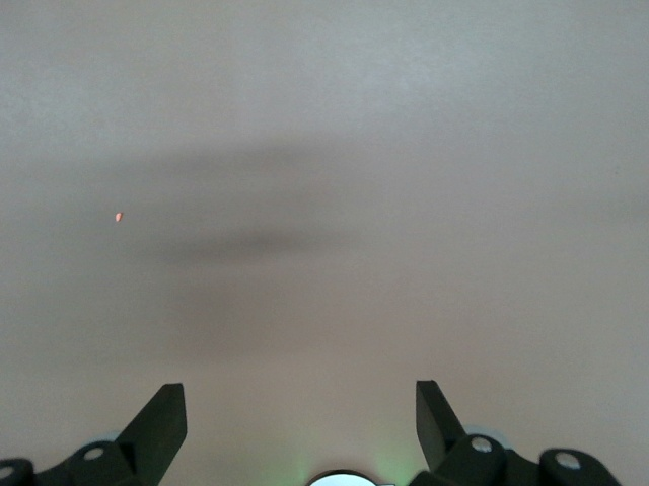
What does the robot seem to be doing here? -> It's unclear, but the open gripper may be about to pick something up from a plain surface.
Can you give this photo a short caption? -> Open black gripper over a plain grey surface
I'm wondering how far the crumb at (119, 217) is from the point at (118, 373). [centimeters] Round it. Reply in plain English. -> Around 26 cm, point to point.
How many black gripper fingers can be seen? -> Two
